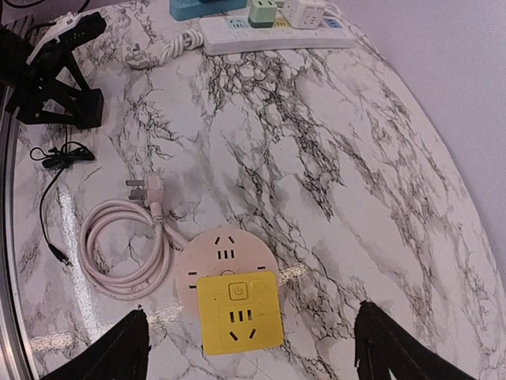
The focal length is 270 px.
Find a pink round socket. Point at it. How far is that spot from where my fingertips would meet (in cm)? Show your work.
Where the fingertips would meet: pixel (249, 326), depth: about 9.4 cm
Pink round socket: pixel (224, 251), depth: about 25.8 cm
Ahead = object depth - fingertip depth = 25.8 - 9.4 = 16.4 cm
Right of the fingertips: about -2.3 cm
Down from the fingertips: about 0.9 cm
Total distance = sqrt(ahead^2 + right^2 + down^2) = sqrt(16.4^2 + (-2.3)^2 + 0.9^2) = 16.6 cm
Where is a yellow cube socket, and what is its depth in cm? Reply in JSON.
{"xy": [239, 312], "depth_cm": 18.2}
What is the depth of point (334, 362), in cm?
25.2
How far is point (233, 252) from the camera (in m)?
0.26
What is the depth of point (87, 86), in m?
0.31
